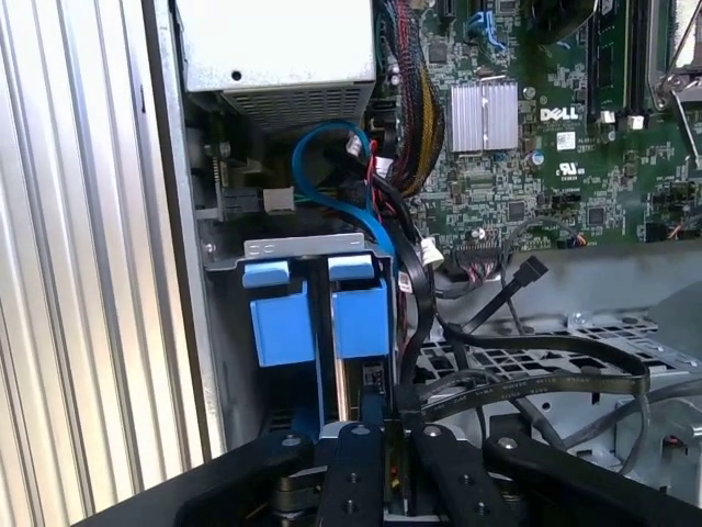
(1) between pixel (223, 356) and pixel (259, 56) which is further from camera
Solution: Pixel (223, 356) is further away.
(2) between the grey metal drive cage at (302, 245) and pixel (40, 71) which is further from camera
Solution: Pixel (40, 71) is further away.
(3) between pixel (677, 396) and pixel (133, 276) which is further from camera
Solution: Pixel (133, 276) is further away.
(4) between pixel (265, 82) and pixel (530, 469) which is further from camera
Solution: Pixel (265, 82) is further away.
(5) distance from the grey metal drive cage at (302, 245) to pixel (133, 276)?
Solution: They're about 8.2 inches apart.
